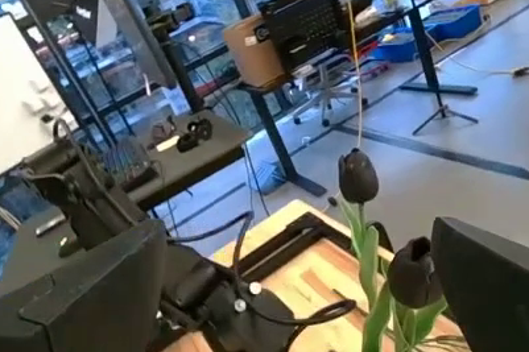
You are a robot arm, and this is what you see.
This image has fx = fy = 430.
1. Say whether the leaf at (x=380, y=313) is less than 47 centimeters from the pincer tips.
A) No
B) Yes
B
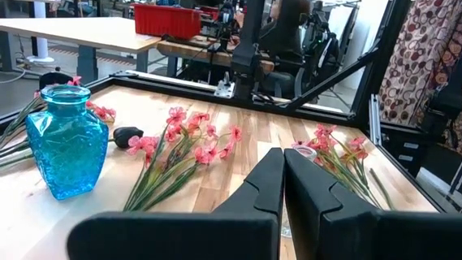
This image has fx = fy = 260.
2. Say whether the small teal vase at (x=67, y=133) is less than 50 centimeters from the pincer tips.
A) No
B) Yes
B
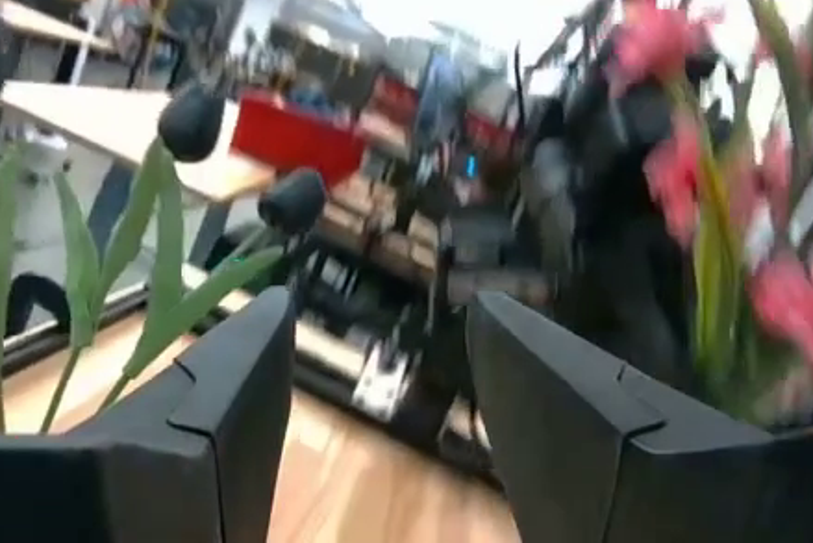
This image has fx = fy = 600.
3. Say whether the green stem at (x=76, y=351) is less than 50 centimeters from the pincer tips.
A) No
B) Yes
B
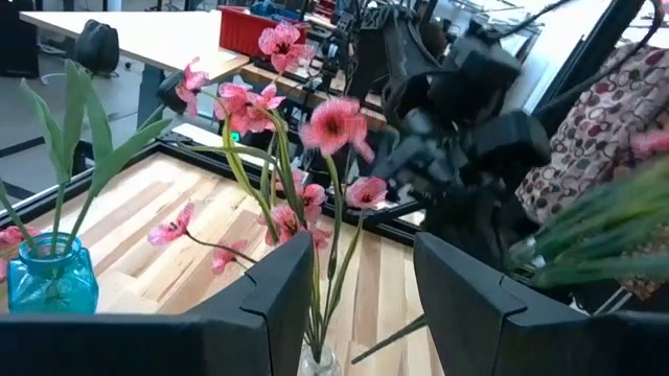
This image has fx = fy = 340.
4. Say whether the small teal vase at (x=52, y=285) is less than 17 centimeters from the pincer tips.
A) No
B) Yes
A
